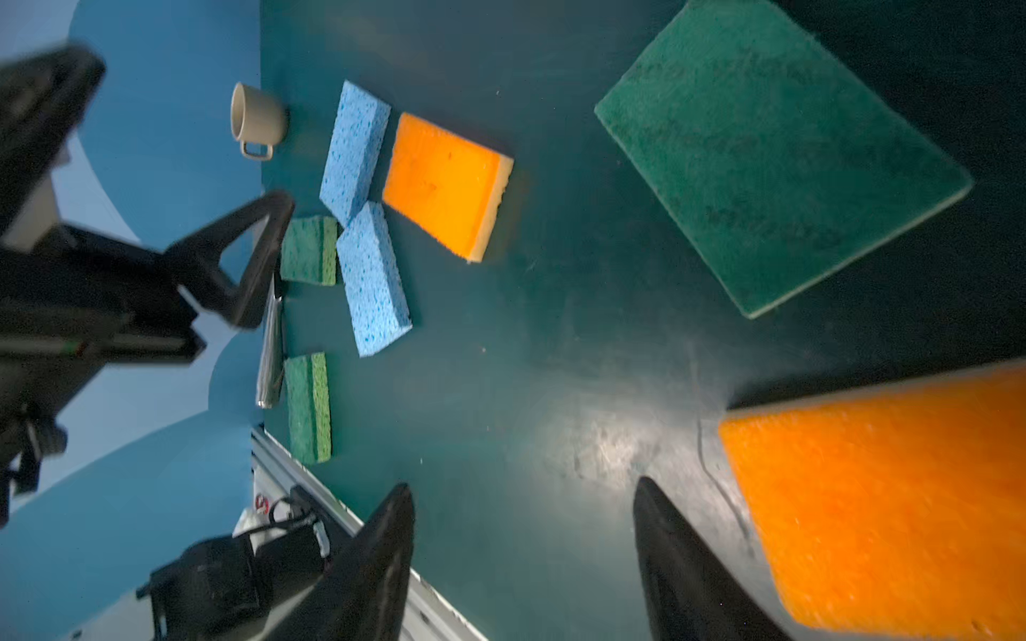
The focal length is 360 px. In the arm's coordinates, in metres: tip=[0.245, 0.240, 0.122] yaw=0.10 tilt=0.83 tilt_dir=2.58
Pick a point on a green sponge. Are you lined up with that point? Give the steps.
Green sponge: pixel (304, 368)
Going straight down, the gripper lands at: (661, 412)
Gap right in the image ≈ -0.406 m
Gap up in the image ≈ -0.023 m (measured parallel to the ground, though from here the point appears above the landing spot)
Image right, in the arm's axes = (cos(yaw), sin(yaw)) = (cos(0.10), sin(0.10)) = (0.995, 0.100)
Image up, in the arm's axes = (-sin(yaw), cos(yaw)) = (-0.100, 0.995)
Move = gap right × image right + gap up × image up = -0.406 × (0.995, 0.100) + (-0.023) × (-0.100, 0.995) = (-0.402, -0.063) m
Target = tip + move = (0.245, 0.240) + (-0.402, -0.063) = (-0.157, 0.177) m
Length of the move = √((-0.402)² + (-0.063)²) = 0.407 m
Lined up (within 0.02 m)? 0.407 ≥ 0.02, so no
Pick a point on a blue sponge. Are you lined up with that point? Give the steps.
Blue sponge: pixel (361, 118)
Going straight down, the gripper lands at: (661, 412)
Gap right in the image ≈ -0.272 m
Gap up in the image ≈ 0.214 m
Image right, in the arm's axes = (cos(yaw), sin(yaw)) = (cos(0.10), sin(0.10)) = (0.995, 0.100)
Image up, in the arm's axes = (-sin(yaw), cos(yaw)) = (-0.100, 0.995)
Move = gap right × image right + gap up × image up = -0.272 × (0.995, 0.100) + 0.214 × (-0.100, 0.995) = (-0.292, 0.186) m
Target = tip + move = (0.245, 0.240) + (-0.292, 0.186) = (-0.047, 0.426) m
Length of the move = √((-0.292)² + 0.186²) = 0.346 m
Lined up (within 0.02 m)? 0.346 ≥ 0.02, so no
